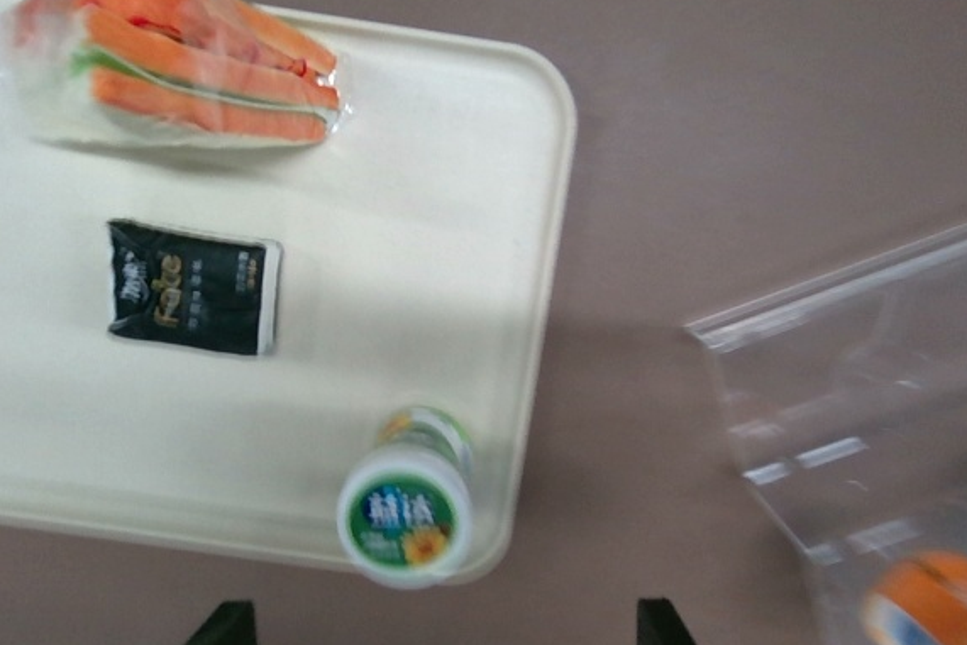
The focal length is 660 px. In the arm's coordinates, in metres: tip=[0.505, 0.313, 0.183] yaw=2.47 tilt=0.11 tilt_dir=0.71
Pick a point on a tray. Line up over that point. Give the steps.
Tray: pixel (453, 229)
Spot straight below the gripper: (483, 399)
Offset right in the picture: about -0.013 m
Offset up in the picture: about 0.087 m
Picture right, in the arm's axes = (cos(yaw), sin(yaw)) = (cos(2.47), sin(2.47)) = (-0.783, 0.622)
Picture up, in the arm's axes = (-sin(yaw), cos(yaw)) = (-0.622, -0.783)
Move = offset right * picture right + offset up * picture up = -0.013 * (-0.783, 0.622) + 0.087 * (-0.622, -0.783) = (-0.044, -0.076) m
New position = tip + move = (0.505, 0.313) + (-0.044, -0.076) = (0.461, 0.237) m
Length of the move = sqrt((-0.044)^2 + (-0.076)^2) = 0.088 m
Lined up before moving (within 0.02 m)? 0.088 >= 0.02, so no
